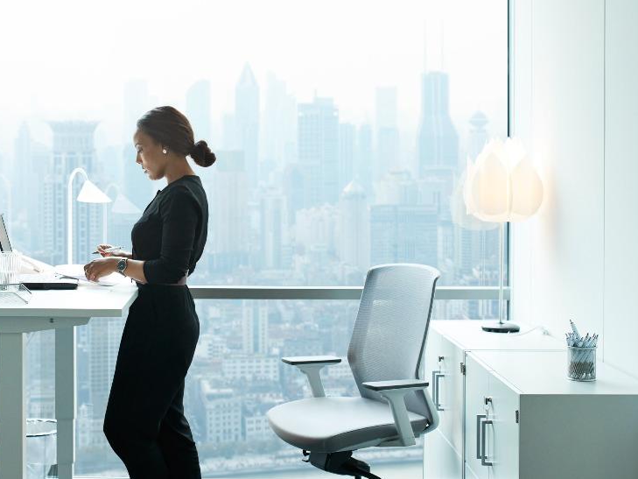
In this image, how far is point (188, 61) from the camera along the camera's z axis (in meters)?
4.14

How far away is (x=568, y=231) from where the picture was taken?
3.49 metres

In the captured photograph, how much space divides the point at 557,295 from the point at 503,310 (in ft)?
2.07

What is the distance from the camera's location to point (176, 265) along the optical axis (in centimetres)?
316

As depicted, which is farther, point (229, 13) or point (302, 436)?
point (229, 13)

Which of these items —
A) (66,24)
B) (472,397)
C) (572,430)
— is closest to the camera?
(572,430)

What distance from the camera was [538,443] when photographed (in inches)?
103

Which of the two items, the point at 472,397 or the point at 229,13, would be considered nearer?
the point at 472,397

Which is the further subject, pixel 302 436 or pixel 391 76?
pixel 391 76

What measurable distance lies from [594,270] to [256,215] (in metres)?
1.59

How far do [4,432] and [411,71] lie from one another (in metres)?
2.50

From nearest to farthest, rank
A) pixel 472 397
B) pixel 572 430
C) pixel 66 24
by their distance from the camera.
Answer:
pixel 572 430, pixel 472 397, pixel 66 24

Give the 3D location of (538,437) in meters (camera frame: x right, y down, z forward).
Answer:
(0.61, 0.56, 2.61)

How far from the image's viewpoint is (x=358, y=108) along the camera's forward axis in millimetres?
4219

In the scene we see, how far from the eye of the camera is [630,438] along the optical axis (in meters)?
2.60

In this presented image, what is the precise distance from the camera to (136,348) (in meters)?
3.20

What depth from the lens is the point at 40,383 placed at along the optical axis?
13.2 feet

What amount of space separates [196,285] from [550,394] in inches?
76.9

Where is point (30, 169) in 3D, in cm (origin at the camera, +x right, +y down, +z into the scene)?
(-134, -33, 409)

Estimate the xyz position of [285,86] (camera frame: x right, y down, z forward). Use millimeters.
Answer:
(-156, -707, 4194)

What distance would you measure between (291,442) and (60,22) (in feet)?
7.24

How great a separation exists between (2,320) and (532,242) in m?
2.27

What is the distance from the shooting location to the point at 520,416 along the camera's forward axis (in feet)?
8.58
